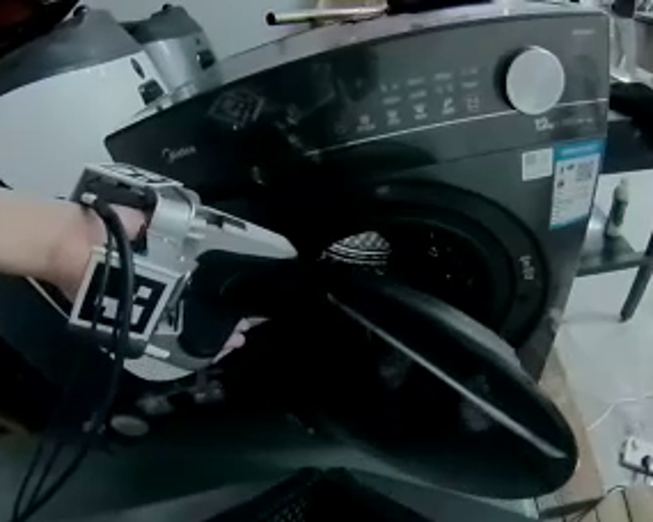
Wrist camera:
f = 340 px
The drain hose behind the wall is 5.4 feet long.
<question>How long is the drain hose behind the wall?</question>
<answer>5.4 feet.</answer>
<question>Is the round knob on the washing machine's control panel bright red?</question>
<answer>No, it's silver.</answer>
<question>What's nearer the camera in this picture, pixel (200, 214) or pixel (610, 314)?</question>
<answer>pixel (200, 214)</answer>
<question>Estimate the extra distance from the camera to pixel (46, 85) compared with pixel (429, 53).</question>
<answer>approx. 18.6 centimeters</answer>
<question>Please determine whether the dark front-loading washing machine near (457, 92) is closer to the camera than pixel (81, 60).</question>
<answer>yes</answer>
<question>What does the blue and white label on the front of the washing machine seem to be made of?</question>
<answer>Paper or thin plastic.</answer>
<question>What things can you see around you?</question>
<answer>I can see a dark washing machine with its door open, a hand-held gripper device with a black-and-white marker, a person's arm, cables, and a white power strip on the floor.</answer>
